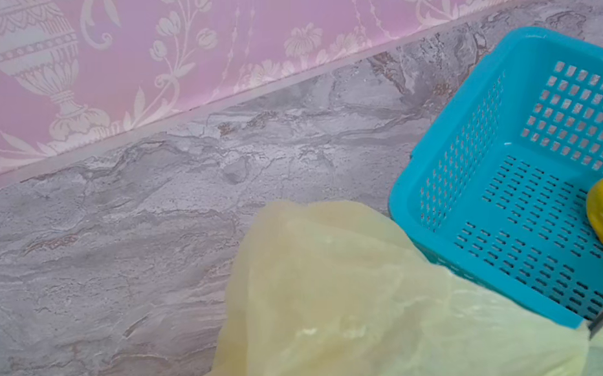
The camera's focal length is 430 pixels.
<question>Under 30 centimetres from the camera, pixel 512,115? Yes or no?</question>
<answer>no</answer>
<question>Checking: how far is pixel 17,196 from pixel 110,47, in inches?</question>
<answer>about 7.0 inches</answer>
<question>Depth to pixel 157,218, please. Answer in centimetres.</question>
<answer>about 44.3 centimetres</answer>
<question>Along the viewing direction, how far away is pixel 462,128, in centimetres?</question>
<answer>about 37.0 centimetres</answer>
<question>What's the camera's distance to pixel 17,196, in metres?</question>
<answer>about 0.466 metres</answer>
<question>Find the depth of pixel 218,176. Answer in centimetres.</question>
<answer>about 47.2 centimetres</answer>
